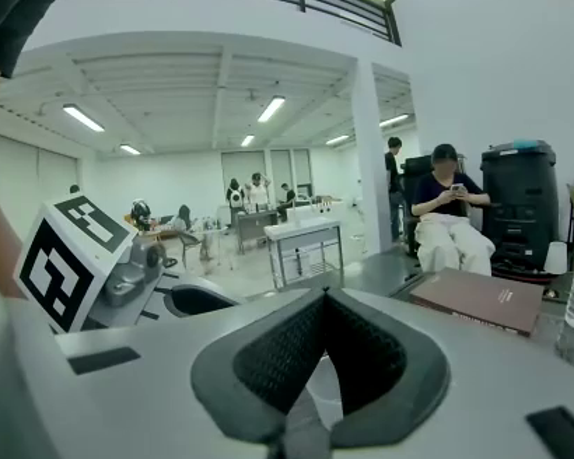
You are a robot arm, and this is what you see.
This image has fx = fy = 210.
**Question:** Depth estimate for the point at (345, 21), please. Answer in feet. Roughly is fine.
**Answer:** about 6 feet

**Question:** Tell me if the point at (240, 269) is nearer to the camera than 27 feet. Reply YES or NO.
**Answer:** YES

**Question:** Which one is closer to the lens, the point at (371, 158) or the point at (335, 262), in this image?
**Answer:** the point at (371, 158)

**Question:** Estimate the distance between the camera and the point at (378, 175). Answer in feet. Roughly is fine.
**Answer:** about 7 feet

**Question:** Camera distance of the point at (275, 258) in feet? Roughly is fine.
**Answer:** about 8 feet

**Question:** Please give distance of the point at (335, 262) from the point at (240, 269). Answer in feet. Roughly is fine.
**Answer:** about 5 feet

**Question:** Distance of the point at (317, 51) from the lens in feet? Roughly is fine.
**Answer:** about 6 feet

